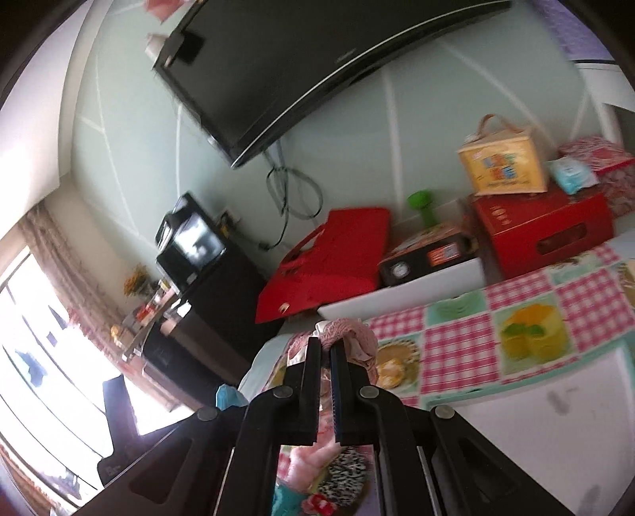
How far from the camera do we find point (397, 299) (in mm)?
509

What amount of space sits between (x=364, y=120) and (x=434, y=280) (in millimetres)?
474

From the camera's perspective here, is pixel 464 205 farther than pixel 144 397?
No

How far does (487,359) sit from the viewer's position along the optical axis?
0.911 feet

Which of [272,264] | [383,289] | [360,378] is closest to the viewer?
[360,378]

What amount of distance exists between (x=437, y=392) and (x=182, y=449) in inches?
13.47

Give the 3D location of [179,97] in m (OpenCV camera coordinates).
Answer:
(-0.444, -0.570, 0.499)

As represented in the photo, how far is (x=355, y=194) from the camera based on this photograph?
72.9 centimetres

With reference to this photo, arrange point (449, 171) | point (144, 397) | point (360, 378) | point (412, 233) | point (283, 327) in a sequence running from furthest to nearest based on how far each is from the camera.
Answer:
1. point (144, 397)
2. point (283, 327)
3. point (412, 233)
4. point (449, 171)
5. point (360, 378)

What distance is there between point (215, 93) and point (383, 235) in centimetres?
62.1

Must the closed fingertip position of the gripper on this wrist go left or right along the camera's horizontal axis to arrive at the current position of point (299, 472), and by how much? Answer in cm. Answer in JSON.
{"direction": "left", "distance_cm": 3.2}

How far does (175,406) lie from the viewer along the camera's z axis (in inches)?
70.67

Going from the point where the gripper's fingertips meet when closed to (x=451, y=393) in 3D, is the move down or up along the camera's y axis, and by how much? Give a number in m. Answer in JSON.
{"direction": "down", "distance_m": 0.123}

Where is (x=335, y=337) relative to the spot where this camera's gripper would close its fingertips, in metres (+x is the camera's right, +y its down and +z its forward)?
(0.006, -0.008, -0.012)

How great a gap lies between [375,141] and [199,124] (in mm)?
522

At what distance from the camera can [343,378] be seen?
0.086m

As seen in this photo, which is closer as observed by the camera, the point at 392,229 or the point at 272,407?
the point at 272,407

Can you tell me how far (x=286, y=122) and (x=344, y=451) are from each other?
0.678 m

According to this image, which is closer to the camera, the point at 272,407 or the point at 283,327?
the point at 272,407

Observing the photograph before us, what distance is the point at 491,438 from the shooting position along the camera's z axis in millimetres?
190

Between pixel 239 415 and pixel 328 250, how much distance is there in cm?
57.5

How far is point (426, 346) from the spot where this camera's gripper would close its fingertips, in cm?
30.9

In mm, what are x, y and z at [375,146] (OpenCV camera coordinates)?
(153, -380, 610)

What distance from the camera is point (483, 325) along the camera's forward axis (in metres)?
0.322

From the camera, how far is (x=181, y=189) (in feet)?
3.169

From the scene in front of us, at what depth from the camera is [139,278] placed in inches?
63.50

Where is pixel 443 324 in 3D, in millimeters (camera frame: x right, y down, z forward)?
(211, 77, 380)
